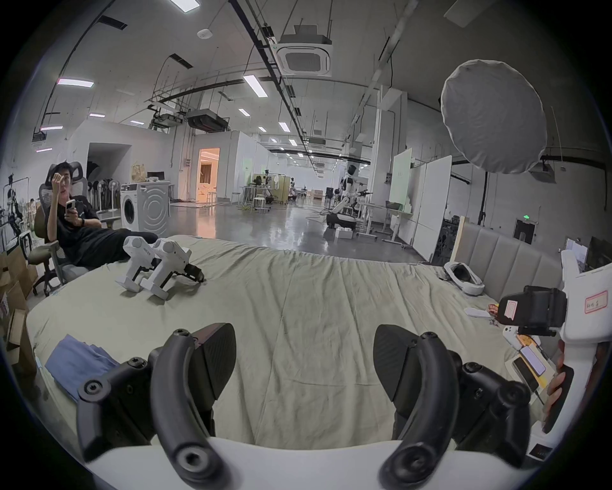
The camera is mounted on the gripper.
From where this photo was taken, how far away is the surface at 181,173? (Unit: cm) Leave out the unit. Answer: 557.6
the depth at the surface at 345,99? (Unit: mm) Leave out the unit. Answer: 4985
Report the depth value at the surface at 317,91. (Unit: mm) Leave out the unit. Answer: 4864
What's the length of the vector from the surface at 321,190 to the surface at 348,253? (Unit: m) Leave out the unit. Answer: 4.494
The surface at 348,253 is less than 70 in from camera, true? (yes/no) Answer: No.
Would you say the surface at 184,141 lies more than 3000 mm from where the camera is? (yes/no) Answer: Yes.
